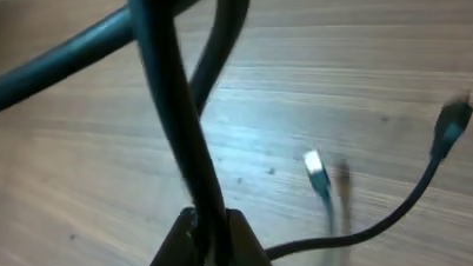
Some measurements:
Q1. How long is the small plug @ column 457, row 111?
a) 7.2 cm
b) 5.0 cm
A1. b

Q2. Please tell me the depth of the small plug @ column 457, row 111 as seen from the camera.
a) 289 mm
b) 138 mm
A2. a

